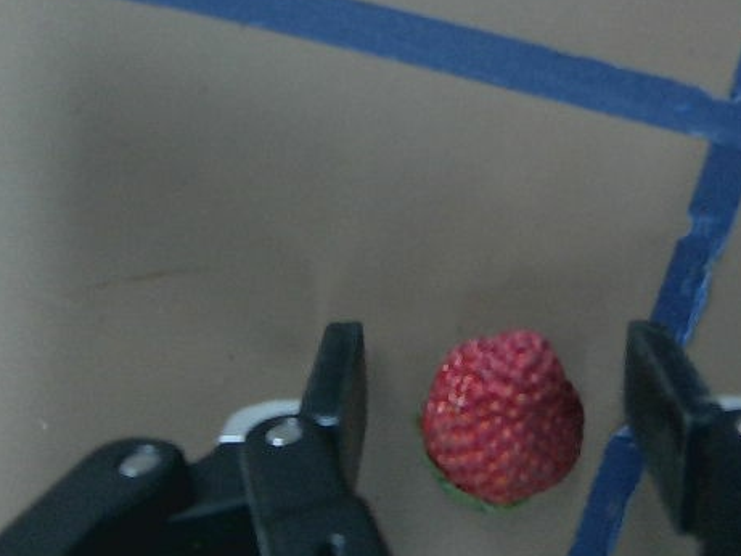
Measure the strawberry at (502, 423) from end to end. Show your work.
Actual size ≈ 3.0 cm
Opposite edges: (463, 345), (537, 493)
Size in the image = √((537 - 463)² + (493 - 345)²) = 165 px
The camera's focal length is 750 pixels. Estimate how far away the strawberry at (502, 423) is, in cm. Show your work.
Depth = focal length × actual size / size in the image = 750 × 3.0 / 165 = 13.6 cm
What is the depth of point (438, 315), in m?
0.161
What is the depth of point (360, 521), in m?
0.083
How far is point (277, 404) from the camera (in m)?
0.157
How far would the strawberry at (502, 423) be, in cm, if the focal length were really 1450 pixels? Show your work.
Depth = focal length × actual size / size in the image = 1450 × 3.0 / 165 = 26.4 cm
